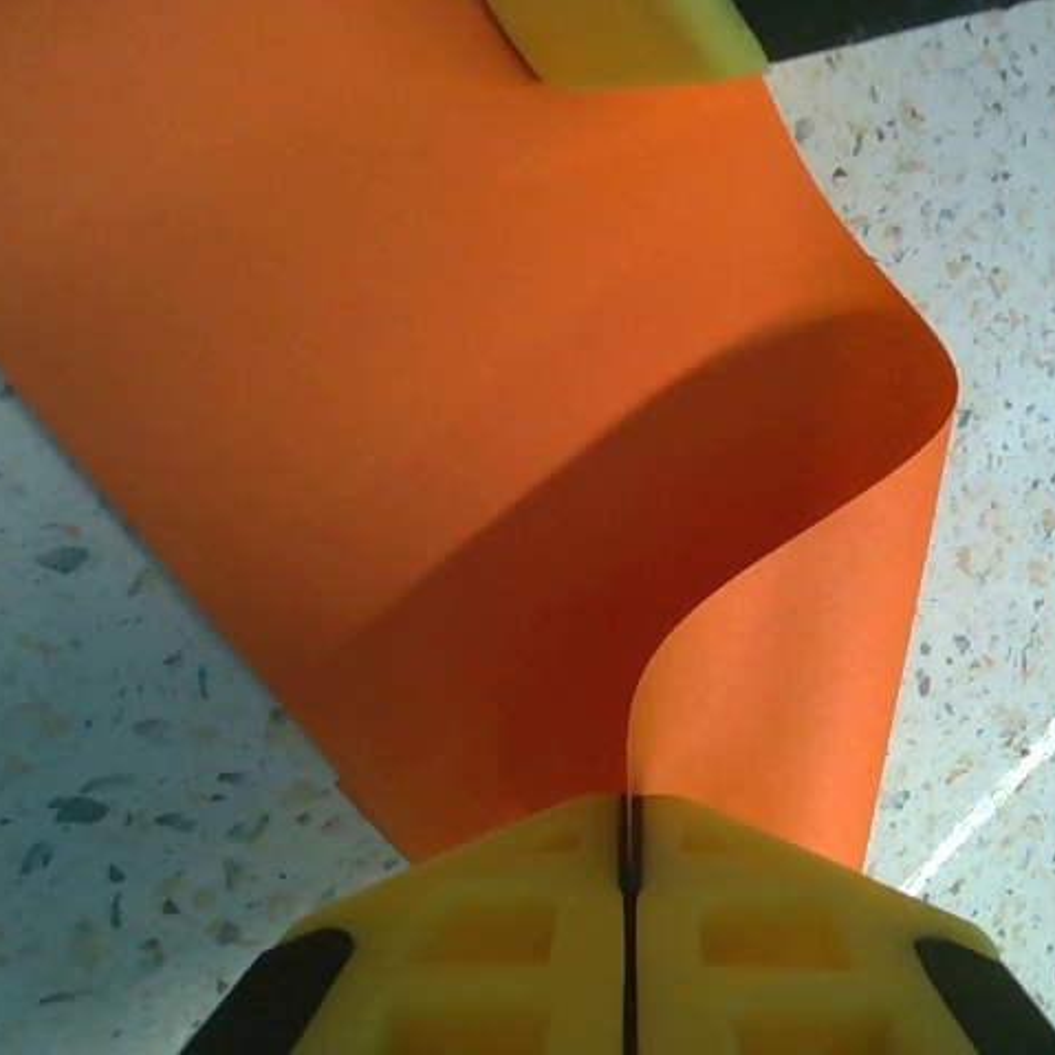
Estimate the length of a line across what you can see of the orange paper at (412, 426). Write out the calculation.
True size ≈ 11.7 cm
Edge pixels: (47, 421), (946, 434)
Size in the image = √((946 − 47)² + (434 − 421)²) = 899 px
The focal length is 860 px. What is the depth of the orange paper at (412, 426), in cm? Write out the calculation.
Depth = focal length × true size ÷ size in the image = 860 × 11.7 ÷ 899 = 11.2 cm
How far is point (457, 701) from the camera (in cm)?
10.4
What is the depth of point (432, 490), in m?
0.101
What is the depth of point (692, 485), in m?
0.116
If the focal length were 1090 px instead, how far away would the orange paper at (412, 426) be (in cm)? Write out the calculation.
Depth = focal length × true size ÷ size in the image = 1090 × 11.7 ÷ 899 = 14.2 cm
